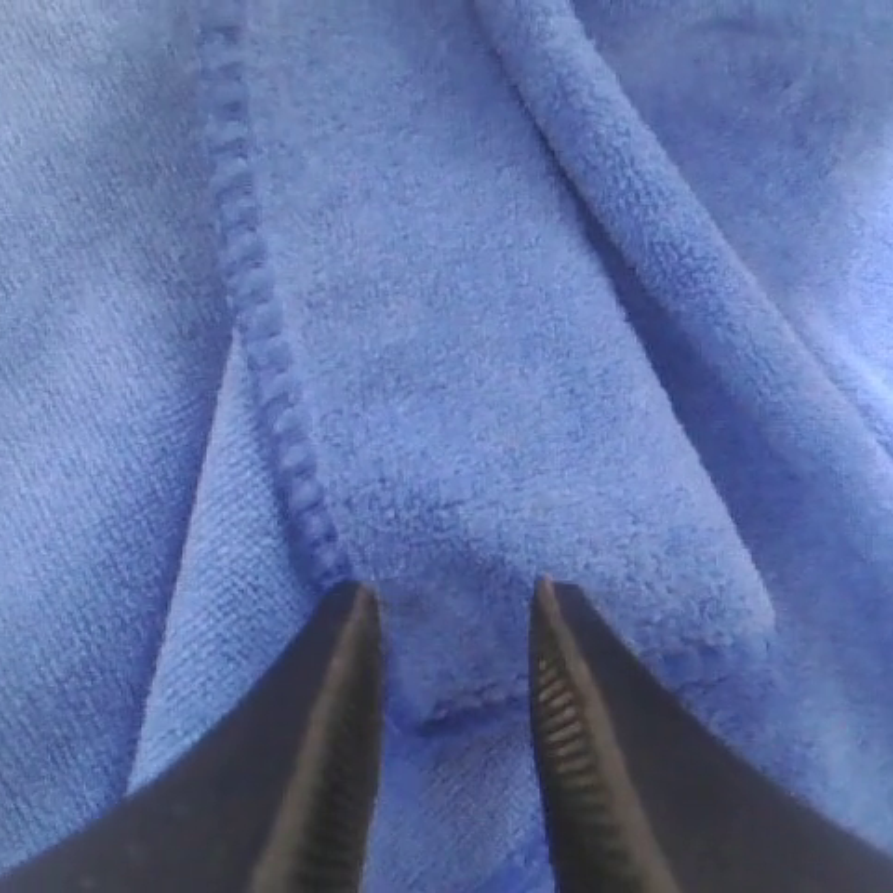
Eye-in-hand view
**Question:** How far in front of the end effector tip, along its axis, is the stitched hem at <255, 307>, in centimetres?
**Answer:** 2.2 cm.

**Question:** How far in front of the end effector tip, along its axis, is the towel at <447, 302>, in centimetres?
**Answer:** 2.8 cm.

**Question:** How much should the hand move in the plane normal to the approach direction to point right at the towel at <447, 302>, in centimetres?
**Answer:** 0.1 cm left, then 3.9 cm up.

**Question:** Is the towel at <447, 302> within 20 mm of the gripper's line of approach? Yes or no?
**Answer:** No.

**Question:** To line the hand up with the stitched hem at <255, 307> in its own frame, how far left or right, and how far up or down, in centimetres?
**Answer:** 2.7 cm left, then 4.0 cm up.

